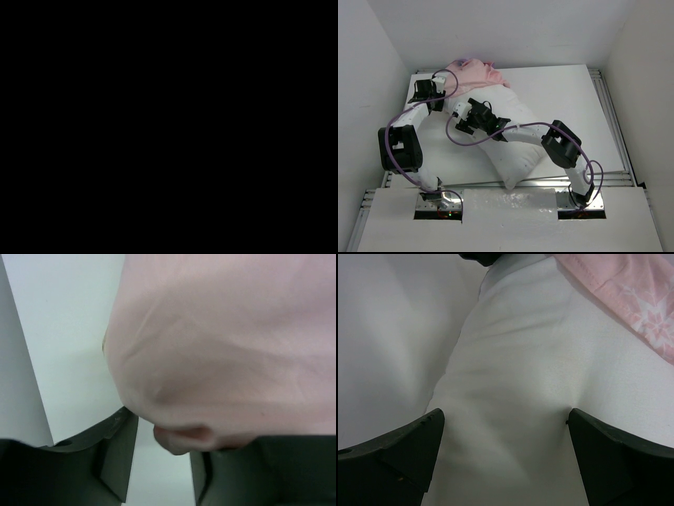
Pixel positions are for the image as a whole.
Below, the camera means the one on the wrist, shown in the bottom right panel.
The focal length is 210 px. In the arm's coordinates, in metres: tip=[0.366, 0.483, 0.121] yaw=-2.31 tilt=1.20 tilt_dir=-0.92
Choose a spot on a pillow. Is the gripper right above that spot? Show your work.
Pillow: at (511, 375)
Spot straight below the gripper: (505, 413)
Gap right in the picture ≈ 0.002 m
Gap up in the picture ≈ 0.028 m
Picture right, in the arm's axes = (cos(yaw), sin(yaw)) = (cos(-2.31), sin(-2.31)) = (-0.674, -0.739)
Picture up, in the arm's axes = (-sin(yaw), cos(yaw)) = (0.739, -0.674)
Move = gap right · picture right + gap up · picture up = 0.002 · (-0.674, -0.739) + 0.028 · (0.739, -0.674) = (0.019, -0.020) m
New position = tip + move = (0.366, 0.483) + (0.019, -0.020) = (0.385, 0.463) m
Distance to move = √(0.019² + (-0.020)²) = 0.028 m
Lined up (within 0.02 m)? 0.028 ≥ 0.02, so no
